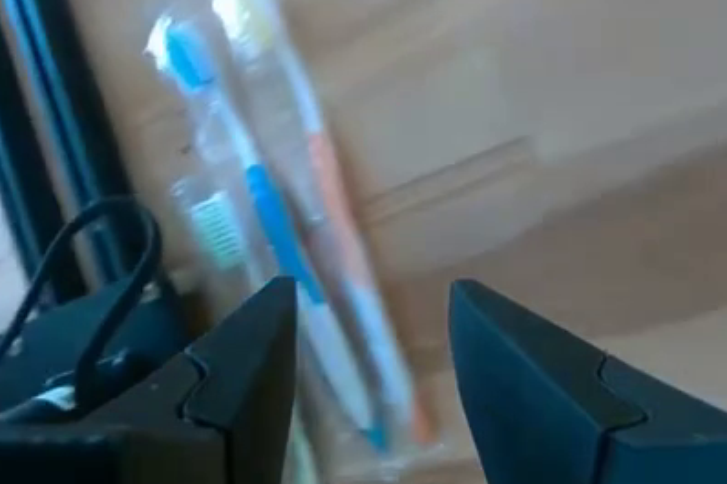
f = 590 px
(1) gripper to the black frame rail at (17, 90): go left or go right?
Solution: Left
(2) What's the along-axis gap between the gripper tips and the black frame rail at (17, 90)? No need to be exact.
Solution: ~20cm
